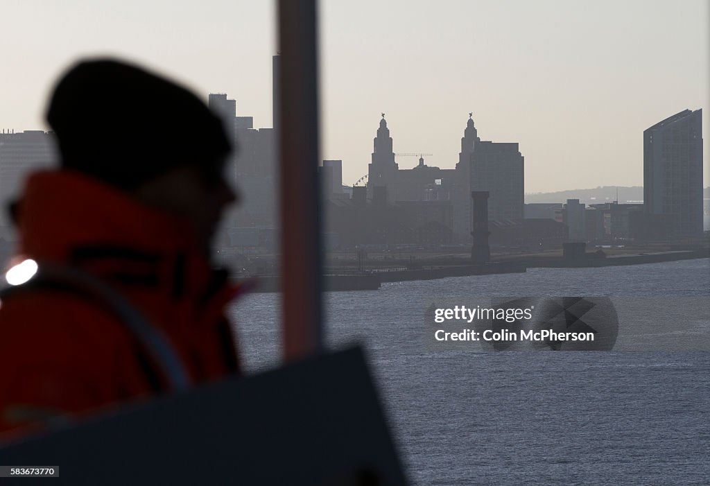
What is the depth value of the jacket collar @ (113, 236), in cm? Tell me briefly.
Relative to the camera, the jacket collar @ (113, 236) sits at a depth of 197.1 cm.
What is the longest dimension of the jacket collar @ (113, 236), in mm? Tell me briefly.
Based on the photo, the length of the jacket collar @ (113, 236) is estimated at 280 mm.
